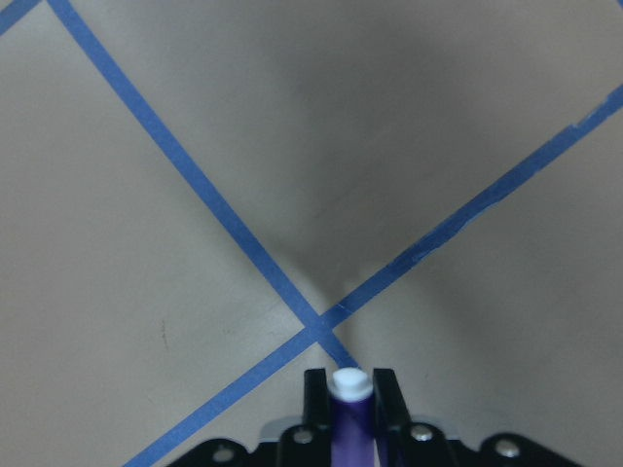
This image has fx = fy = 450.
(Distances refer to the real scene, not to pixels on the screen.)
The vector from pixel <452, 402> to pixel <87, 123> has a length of 25 cm.
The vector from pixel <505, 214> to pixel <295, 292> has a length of 12 cm.
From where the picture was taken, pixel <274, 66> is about 24 cm away.
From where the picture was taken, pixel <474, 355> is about 25 cm away.
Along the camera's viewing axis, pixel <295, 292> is 25 cm out.
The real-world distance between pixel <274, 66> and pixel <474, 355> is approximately 19 cm.
